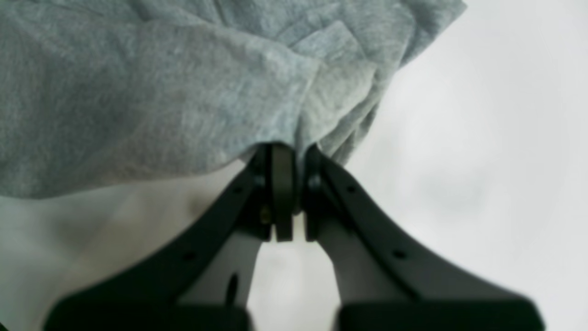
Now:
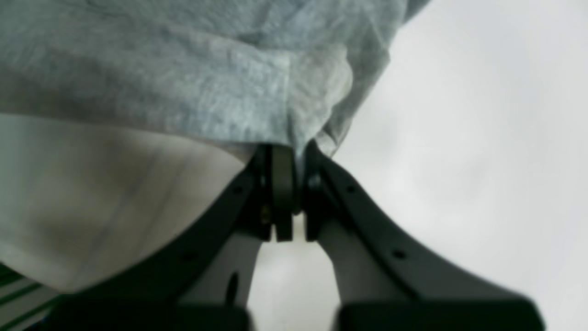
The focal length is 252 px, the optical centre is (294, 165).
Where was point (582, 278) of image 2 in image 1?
out of view
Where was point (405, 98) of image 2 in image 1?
[427, 224]
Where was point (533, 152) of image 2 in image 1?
[554, 287]
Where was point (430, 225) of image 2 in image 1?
out of view
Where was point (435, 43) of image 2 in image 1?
[458, 175]
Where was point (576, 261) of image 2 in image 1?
out of view
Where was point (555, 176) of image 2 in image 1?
[576, 313]
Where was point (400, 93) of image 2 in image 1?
[422, 218]
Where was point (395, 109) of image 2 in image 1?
[416, 233]
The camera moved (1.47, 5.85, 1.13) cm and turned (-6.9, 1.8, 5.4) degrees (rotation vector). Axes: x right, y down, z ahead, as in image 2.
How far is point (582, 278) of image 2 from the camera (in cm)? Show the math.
Same point in image 1: out of view, so can't triangulate
Depth by eye ≈ 19.5 cm
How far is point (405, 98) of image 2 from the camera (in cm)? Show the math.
Same point in image 1: (427, 224)
Lens distortion: small
Corrected for the turn = (427, 224) rotated by (6.9, -1.8, -5.4) degrees = (418, 180)
Parallax in y = 180 - 98 = 82 px
Pixels from centre = 180 - 165 = 15 px
Depth = (focal length × move down - pixels from centre × move ahead) / parallax = (252 × 5.85 - 15 × 1.13) / 82 = (1474.2 - 16.95) / 82 = 1457.25 / 82 = 17.8 cm
